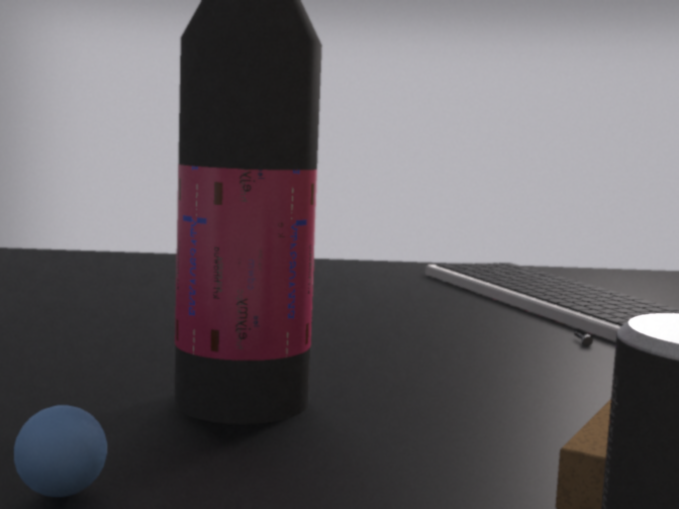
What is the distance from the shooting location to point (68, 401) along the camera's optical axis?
559mm

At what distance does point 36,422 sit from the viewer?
15.89 inches

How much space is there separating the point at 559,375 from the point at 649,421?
37.4cm

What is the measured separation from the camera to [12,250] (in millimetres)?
1205

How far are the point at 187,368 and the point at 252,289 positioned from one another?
0.07 m

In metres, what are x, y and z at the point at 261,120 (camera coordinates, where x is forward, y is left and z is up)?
(0.507, 0.046, 0.078)

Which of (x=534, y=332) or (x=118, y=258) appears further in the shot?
(x=118, y=258)

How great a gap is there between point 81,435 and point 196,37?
0.24 metres

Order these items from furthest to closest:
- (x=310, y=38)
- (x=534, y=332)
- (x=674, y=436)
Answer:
(x=534, y=332) > (x=310, y=38) > (x=674, y=436)

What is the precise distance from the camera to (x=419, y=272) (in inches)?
46.15

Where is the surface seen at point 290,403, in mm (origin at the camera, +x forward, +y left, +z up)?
(545, 31, -93)

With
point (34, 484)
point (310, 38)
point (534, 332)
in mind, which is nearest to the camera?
point (34, 484)

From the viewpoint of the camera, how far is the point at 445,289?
1.05m

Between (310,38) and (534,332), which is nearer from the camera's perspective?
(310,38)

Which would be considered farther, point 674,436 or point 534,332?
point 534,332

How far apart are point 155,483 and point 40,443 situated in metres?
0.07

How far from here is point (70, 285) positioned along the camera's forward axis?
965 mm

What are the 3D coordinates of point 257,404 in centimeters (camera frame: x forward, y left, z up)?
(53.1, 5.0, -9.2)

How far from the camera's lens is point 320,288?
1.01 metres

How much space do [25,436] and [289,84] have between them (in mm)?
245

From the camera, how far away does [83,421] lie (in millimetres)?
408

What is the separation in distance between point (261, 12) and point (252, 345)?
19.7 cm

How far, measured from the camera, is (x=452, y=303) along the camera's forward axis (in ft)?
3.14
